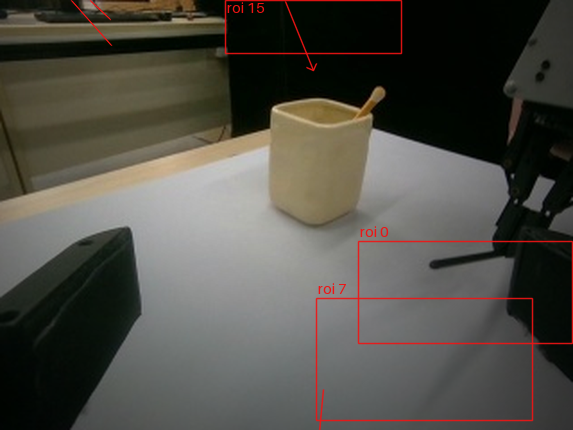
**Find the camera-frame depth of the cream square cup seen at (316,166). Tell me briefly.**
14.5 in from the camera.

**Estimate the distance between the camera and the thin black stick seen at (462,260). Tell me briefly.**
14.5 in from the camera.

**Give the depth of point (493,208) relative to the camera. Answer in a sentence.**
Point (493,208) sits about 18.4 in away.

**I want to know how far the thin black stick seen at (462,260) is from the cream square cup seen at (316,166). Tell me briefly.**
roughly 6.5 in

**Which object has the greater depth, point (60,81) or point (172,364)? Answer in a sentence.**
My answer is point (60,81).

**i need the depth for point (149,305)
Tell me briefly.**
Depth: 11.7 in.

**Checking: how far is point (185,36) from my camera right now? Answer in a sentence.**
It's roughly 47.2 in from the lens.

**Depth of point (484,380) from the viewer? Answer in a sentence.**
I'd estimate 10.1 in.

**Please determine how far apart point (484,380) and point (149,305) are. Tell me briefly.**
Estimated: 9.5 in.

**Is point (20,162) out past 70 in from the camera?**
No

